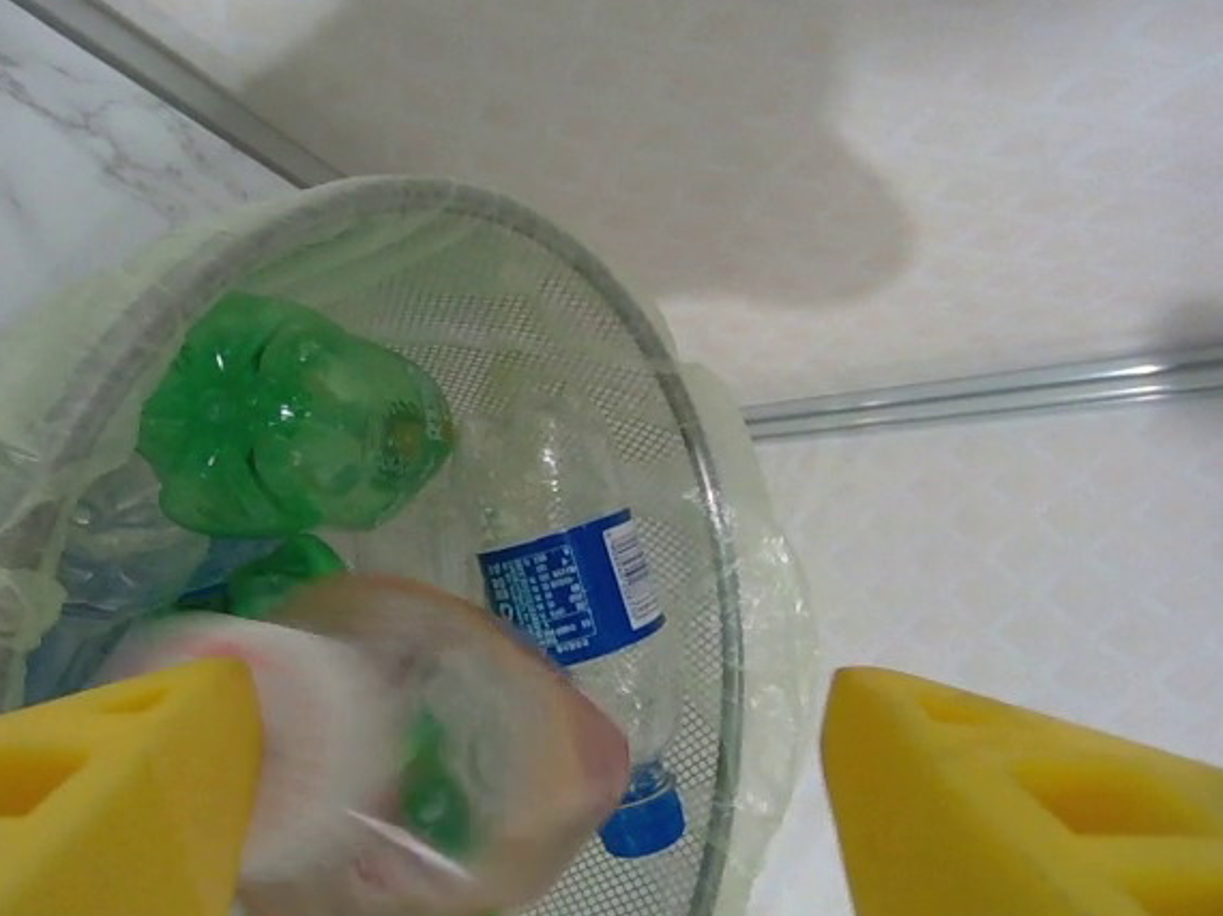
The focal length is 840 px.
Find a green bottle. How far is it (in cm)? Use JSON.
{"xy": [286, 425], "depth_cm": 19.5}
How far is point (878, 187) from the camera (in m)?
0.516
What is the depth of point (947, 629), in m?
0.745
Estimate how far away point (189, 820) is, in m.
0.078
